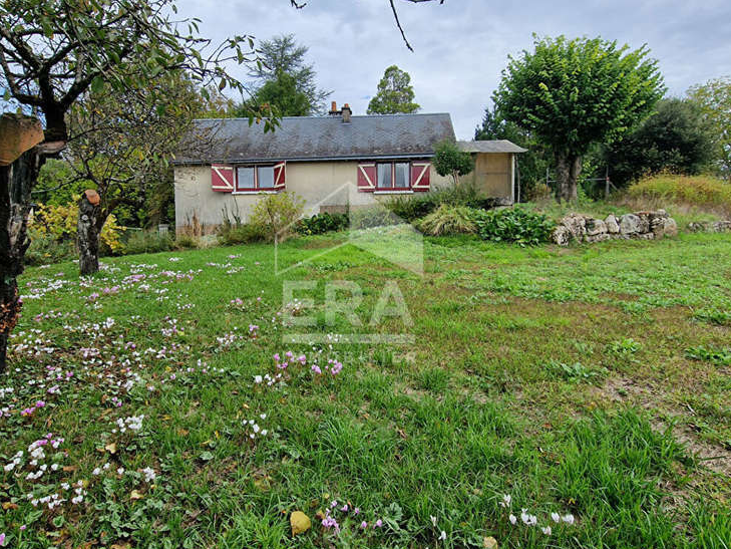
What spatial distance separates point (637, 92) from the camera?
41.9 feet

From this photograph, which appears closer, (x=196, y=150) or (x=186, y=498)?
(x=186, y=498)

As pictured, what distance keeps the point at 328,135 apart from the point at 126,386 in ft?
56.3

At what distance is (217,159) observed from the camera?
16.0m

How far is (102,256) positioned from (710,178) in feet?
67.3

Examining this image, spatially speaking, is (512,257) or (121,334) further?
(512,257)

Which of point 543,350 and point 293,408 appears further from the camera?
point 543,350

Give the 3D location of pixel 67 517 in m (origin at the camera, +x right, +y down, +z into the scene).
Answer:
(-1.18, 0.96, 1.56)

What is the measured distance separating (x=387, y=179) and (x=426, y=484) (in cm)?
1681

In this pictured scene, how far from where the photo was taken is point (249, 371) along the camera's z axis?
2.91 m

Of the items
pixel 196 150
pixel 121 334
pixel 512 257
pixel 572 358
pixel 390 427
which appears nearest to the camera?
pixel 390 427

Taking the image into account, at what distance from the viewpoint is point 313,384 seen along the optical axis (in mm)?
2767

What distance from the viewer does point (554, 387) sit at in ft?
8.73

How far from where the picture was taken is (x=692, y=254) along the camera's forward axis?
806cm

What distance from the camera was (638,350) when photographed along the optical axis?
128 inches

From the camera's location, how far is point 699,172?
54.2ft

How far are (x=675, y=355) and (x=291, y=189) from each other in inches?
630

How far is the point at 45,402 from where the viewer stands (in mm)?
2383

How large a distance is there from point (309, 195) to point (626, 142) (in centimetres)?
1309

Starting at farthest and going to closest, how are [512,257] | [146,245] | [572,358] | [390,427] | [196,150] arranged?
[146,245] > [196,150] > [512,257] > [572,358] > [390,427]

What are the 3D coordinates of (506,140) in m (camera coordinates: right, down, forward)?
(7.38, -7.09, 21.63)

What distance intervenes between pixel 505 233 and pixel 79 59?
981 cm

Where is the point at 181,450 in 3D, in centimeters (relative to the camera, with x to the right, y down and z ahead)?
(-93, 88, 200)
